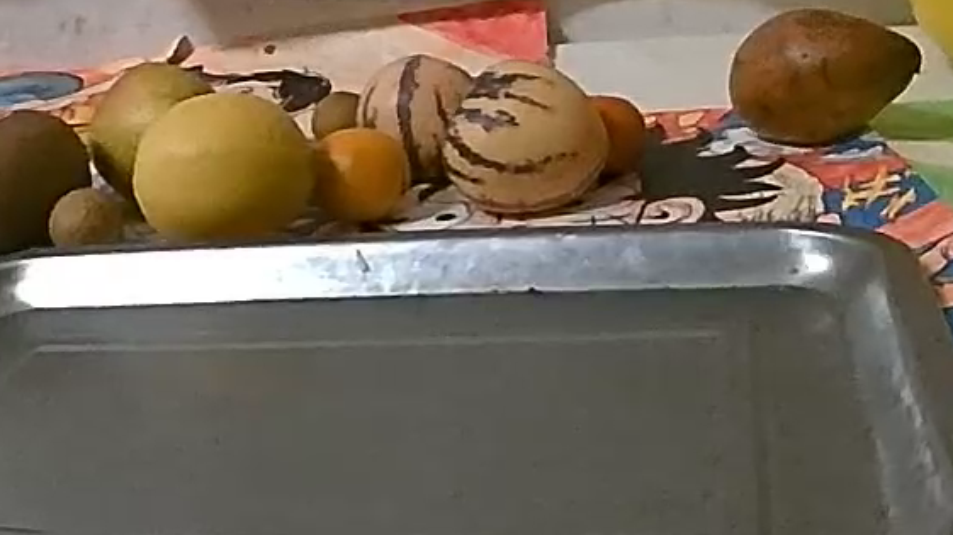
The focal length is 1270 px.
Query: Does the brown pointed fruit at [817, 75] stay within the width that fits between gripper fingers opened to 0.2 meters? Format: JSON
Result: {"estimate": true}
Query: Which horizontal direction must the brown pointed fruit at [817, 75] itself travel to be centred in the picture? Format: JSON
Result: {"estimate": "left"}
